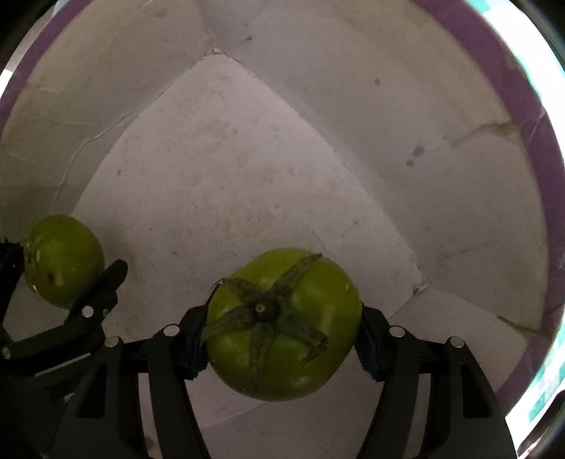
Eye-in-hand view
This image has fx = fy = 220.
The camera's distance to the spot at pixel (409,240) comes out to 14.4 centimetres.
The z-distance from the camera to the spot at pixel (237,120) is 13.2 centimetres.
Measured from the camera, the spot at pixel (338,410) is 9.6 centimetres away.
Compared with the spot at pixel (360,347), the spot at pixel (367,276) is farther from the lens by 5.9 centimetres.
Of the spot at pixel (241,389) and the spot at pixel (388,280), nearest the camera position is the spot at pixel (241,389).
